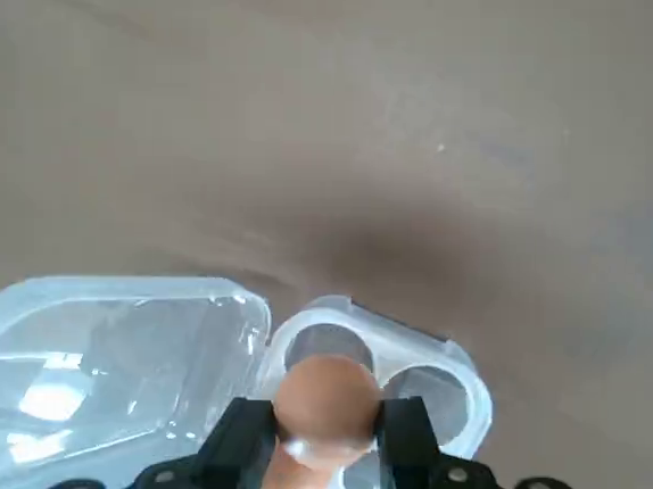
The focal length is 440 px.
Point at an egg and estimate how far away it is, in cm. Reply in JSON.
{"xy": [325, 403], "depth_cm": 12.6}
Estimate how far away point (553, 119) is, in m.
0.195
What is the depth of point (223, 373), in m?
0.203
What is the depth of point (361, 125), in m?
0.204
